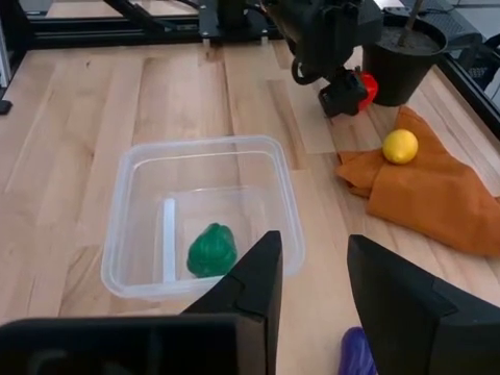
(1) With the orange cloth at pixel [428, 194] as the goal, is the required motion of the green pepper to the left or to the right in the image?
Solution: right
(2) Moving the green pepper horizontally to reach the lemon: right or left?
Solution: right
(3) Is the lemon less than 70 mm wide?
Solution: Yes.
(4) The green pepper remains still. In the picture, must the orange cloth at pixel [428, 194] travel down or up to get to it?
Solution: down
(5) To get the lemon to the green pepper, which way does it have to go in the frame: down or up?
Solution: down
